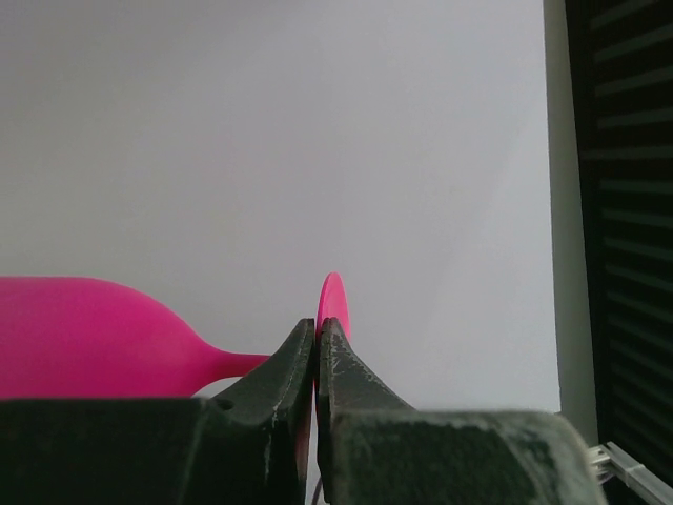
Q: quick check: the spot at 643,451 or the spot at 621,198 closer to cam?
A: The spot at 621,198
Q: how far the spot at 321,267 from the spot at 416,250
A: 0.16 m
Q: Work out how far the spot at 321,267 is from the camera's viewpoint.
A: 0.65 m
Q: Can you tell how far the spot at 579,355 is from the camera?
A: 2.40 m
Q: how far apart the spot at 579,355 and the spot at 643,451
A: 0.63 m
